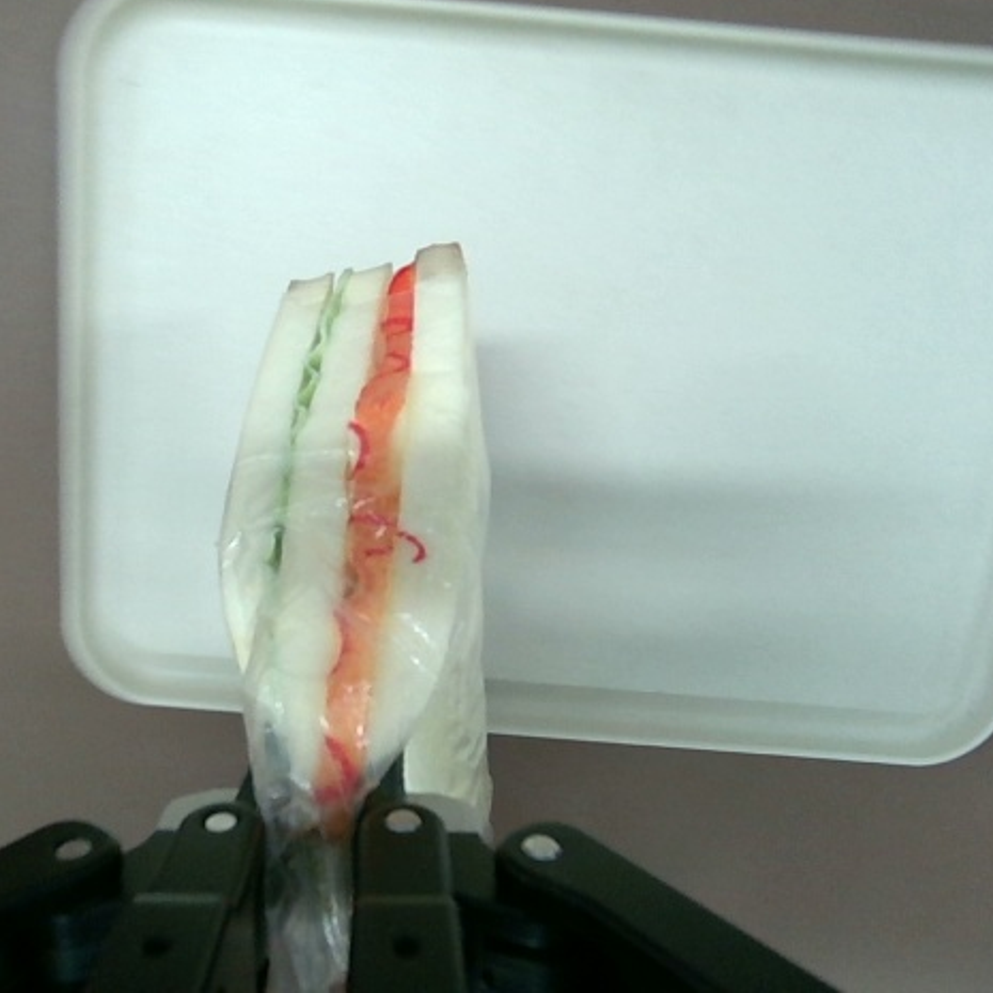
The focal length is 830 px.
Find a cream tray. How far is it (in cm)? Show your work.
Location: (735, 376)
Edges: (529, 735), (587, 14)
Apparent size = √((587 − 529)² + (735 − 14)²) = 723 px
True size ≈ 27.5 cm
Depth = focal length × true size / apparent size = 830 × 27.5 / 723 = 31.6 cm
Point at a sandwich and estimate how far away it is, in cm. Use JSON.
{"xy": [357, 609], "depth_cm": 13.2}
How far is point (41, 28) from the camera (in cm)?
29.1
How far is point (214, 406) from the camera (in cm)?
31.8
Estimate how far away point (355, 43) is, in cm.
28.8
